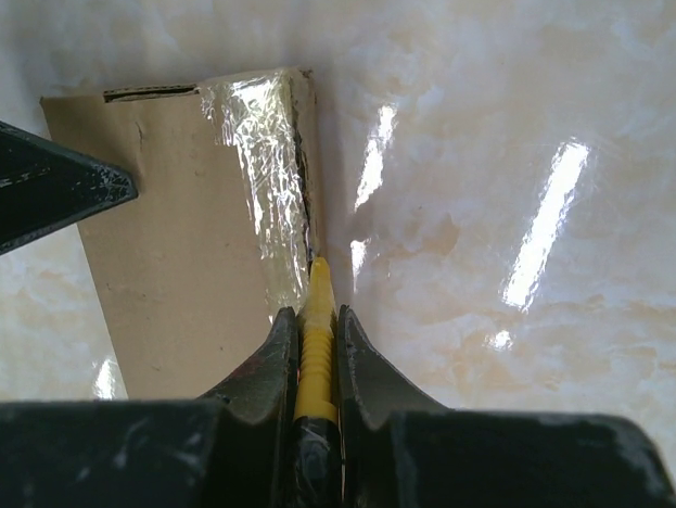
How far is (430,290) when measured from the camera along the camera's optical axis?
0.22m

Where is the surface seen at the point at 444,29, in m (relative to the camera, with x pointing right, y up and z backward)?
(0.045, 0.095, -0.180)

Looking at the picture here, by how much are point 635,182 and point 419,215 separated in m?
0.09

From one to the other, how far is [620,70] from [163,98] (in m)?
0.19

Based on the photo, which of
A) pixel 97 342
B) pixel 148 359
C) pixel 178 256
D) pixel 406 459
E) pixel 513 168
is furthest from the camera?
pixel 97 342

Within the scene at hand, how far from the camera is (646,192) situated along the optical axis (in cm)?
18.3

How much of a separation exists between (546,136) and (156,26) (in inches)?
7.56

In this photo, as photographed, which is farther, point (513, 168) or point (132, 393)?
point (132, 393)

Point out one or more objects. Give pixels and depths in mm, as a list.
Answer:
- yellow cutter [319, 280]: 158 mm

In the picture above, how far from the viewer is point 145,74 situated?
219 millimetres

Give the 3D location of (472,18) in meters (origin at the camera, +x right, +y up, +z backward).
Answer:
(0.056, 0.097, -0.176)

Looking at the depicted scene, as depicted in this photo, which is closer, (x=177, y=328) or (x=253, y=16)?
(x=253, y=16)

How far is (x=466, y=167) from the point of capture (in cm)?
19.7

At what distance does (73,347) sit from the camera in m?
0.31

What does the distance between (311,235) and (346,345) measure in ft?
0.31

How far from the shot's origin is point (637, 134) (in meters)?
0.18

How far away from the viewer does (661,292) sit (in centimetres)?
19.5

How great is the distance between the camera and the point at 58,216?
178 mm
